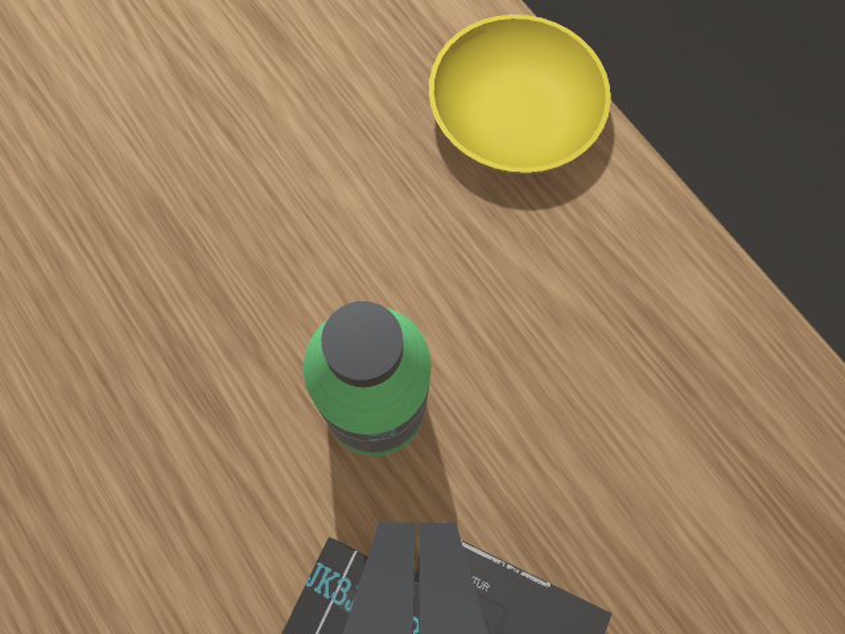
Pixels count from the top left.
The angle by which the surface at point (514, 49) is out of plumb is 48 degrees.
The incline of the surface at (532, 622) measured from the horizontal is 0 degrees.
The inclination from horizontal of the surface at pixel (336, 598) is 36 degrees.
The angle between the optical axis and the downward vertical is 17 degrees.
